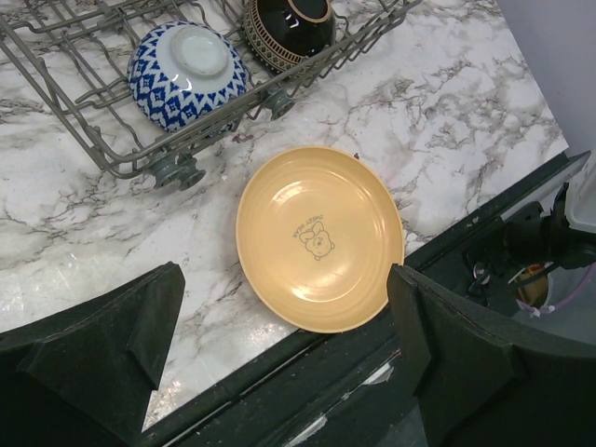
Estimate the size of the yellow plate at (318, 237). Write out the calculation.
Physical size ≈ 19.7 cm
Opposite edges: (278, 156), (362, 323)
Size in the image = √((362 − 278)² + (323 − 156)²) = 187 px
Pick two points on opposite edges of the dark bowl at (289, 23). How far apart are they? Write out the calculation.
Physical size ≈ 10.0 cm
Opposite edges: (247, 36), (335, 36)
Size in the image = 335 − 247 = 88 px
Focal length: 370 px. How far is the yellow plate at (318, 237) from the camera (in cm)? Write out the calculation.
Distance from the camera = focal length × physical size / size in the image = 370 × 19.7 / 187 = 39.0 cm
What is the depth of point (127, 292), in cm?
10.8
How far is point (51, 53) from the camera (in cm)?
33.4
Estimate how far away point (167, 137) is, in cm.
26.6
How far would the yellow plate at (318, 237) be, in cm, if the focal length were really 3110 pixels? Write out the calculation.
Distance from the camera = focal length × physical size / size in the image = 3110 × 19.7 / 187 = 327.6 cm
